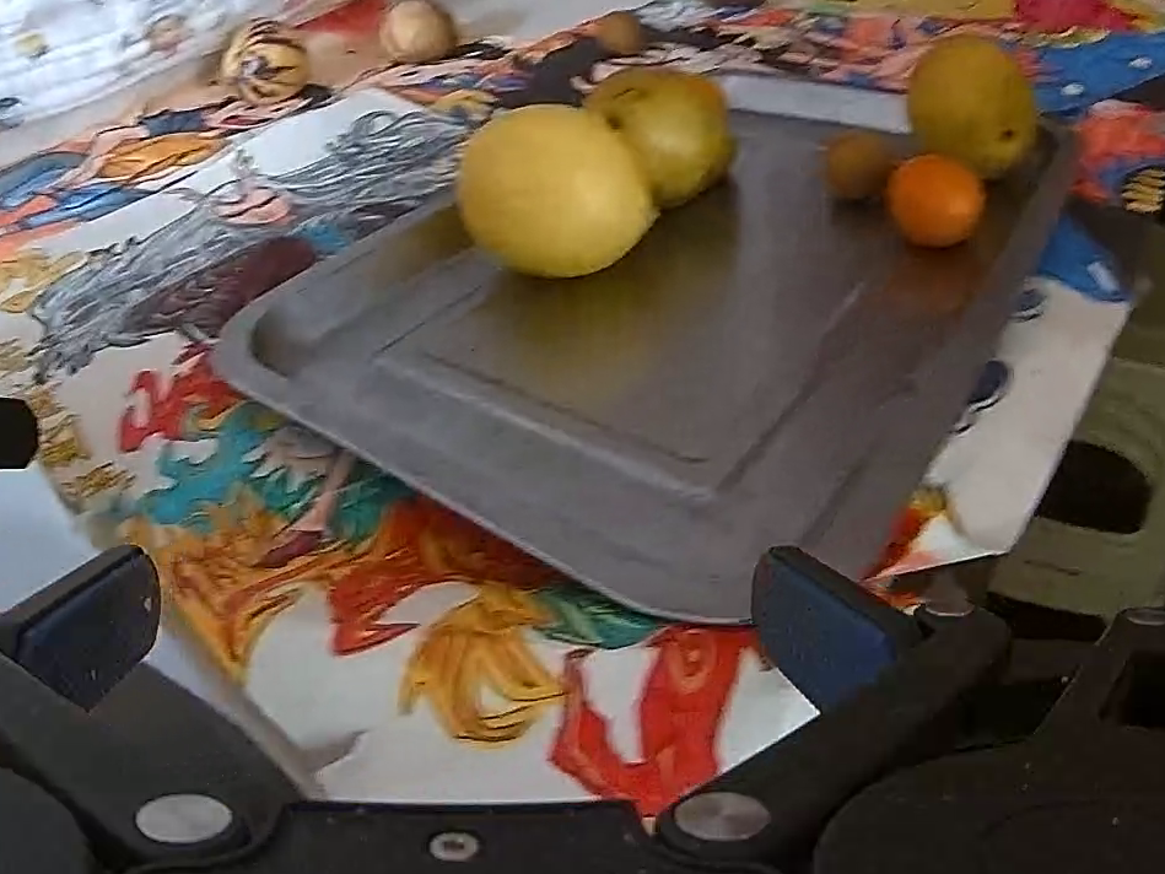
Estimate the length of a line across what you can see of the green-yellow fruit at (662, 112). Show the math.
True size ≈ 5.1 cm
Endpoints: (629, 68), (715, 183)
Size in the image = √((715 - 629)² + (183 - 68)²) = 144 px
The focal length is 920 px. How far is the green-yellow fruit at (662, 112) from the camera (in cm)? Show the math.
Depth = focal length × true size / size in the image = 920 × 5.1 / 144 = 32.6 cm
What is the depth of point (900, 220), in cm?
27.3
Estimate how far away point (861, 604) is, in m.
0.096
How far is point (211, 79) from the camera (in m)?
0.556
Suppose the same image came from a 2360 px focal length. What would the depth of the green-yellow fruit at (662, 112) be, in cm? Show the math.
Depth = focal length × true size / size in the image = 2360 × 5.1 / 144 = 83.6 cm
